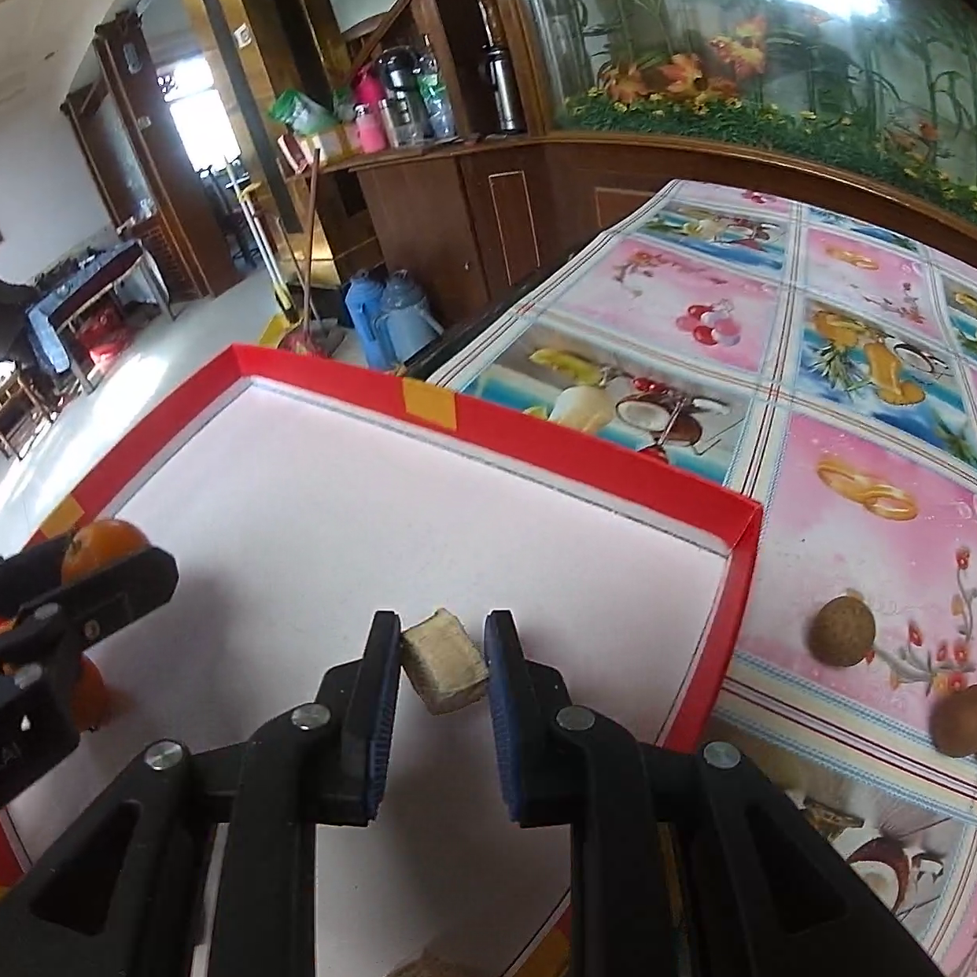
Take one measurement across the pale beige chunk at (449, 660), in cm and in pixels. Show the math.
Real span ≈ 1.8 cm
Opposite edges: (411, 684), (475, 644)
Apparent span = sqrt((475 - 411)^2 + (684 - 644)^2) = 75 px
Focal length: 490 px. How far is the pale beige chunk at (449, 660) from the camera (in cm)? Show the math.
Distance from the camera = focal length * real span / apparent span = 490 * 1.8 / 75 = 11.8 cm
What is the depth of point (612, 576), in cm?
14.4
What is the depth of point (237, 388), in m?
0.249
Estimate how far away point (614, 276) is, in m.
0.276
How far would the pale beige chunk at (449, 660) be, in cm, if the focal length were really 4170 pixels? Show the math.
Distance from the camera = focal length * real span / apparent span = 4170 * 1.8 / 75 = 100.1 cm
